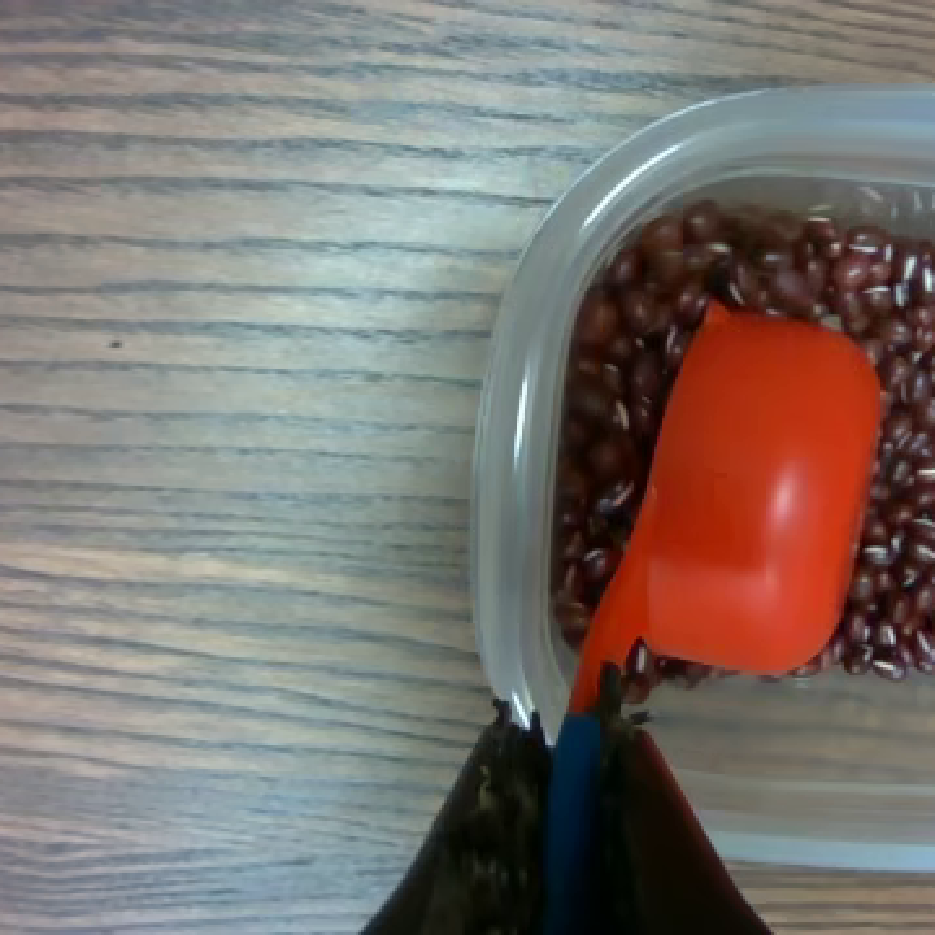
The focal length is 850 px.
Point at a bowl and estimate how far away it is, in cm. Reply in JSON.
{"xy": [925, 775], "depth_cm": 21.8}
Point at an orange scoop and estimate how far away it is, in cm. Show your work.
Pixel: (731, 583)
Endpoints: (701, 659), (817, 326)
Size in the image = sqrt((817 - 701)^2 + (659 - 326)^2) = 353 px
Real size ≈ 5.9 cm
Depth = focal length * real size / size in the image = 850 * 5.9 / 353 = 14.2 cm
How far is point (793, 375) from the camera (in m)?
0.14
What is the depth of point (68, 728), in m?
0.19
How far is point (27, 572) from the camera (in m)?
0.18
